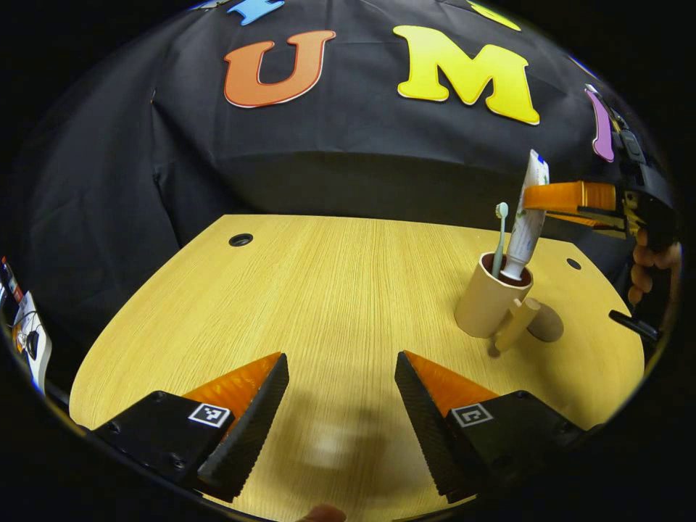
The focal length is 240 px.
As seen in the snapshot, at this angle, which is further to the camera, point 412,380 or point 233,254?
point 233,254

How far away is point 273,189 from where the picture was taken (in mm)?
529

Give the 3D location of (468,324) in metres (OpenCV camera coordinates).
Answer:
(0.155, 0.091, 0.258)

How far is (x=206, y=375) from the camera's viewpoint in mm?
198

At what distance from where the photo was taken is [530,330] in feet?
0.821

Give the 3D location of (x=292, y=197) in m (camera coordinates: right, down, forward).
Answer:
(-0.136, -0.178, 0.541)

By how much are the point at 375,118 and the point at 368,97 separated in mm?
59

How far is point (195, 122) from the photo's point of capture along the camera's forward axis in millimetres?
398

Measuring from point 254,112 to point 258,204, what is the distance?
279 millimetres

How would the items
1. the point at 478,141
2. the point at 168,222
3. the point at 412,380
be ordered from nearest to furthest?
the point at 412,380, the point at 478,141, the point at 168,222

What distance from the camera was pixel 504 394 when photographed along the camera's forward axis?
0.576 feet

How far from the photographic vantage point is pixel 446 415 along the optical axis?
0.070 m

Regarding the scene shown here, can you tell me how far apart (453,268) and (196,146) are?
699mm

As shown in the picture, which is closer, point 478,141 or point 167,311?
point 167,311

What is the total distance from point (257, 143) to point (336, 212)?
279 mm

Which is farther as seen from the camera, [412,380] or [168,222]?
[168,222]

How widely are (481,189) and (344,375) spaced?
51.5cm

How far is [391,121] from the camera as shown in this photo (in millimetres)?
399

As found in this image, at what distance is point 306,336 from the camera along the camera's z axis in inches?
10.36

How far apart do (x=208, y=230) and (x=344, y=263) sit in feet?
1.221

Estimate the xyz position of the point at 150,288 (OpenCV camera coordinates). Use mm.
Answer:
(-368, 55, 313)

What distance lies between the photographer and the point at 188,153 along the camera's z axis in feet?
1.504

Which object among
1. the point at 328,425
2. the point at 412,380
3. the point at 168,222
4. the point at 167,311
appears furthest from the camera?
the point at 168,222
